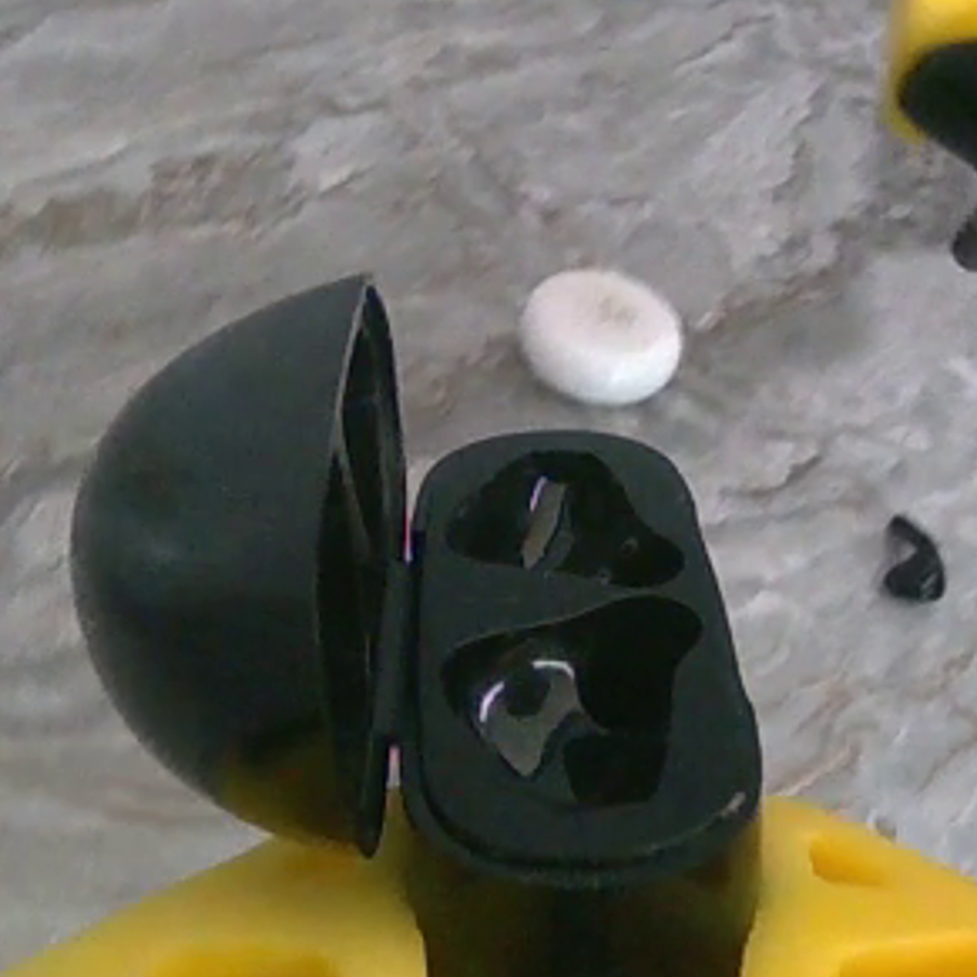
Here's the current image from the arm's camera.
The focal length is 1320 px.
Query: Which side of the image, right or left, is nearer to the lid?
Result: left
Query: Poking the lid so it moves toward the image's vertical centre line: left or right side?
Result: left
